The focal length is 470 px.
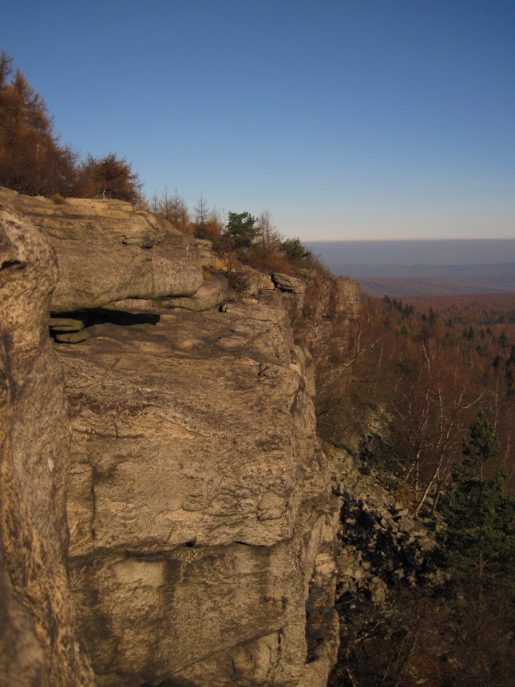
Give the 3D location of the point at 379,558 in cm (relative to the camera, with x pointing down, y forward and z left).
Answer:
(879, 1906, -501)

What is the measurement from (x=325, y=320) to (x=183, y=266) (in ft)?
82.5

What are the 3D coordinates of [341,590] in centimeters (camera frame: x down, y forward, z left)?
(905, 1706, -309)

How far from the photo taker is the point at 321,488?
1152 centimetres

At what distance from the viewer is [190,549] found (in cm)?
762

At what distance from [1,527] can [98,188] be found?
2248 centimetres

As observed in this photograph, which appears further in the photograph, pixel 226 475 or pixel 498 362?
pixel 498 362

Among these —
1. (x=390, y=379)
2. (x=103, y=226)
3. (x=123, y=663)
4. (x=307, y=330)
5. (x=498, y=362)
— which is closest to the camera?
(x=123, y=663)

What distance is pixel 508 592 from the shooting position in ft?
44.4

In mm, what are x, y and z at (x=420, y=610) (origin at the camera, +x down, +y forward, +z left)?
(8788, 15312, -5376)

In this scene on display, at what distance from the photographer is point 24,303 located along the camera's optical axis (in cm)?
546

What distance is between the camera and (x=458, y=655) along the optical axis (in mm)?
14000

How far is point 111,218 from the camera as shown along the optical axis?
10.6m

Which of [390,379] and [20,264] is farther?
[390,379]

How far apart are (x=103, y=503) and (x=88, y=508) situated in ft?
0.75

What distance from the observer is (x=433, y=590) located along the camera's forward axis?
16656 millimetres

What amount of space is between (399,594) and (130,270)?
15.1 m

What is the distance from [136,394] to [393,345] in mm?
42028

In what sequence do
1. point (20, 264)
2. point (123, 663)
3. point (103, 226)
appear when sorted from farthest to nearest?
1. point (103, 226)
2. point (123, 663)
3. point (20, 264)

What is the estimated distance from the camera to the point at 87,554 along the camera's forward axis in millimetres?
6969

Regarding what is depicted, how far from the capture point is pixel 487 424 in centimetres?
1820

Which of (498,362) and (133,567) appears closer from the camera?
(133,567)

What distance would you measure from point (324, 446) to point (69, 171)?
2032cm
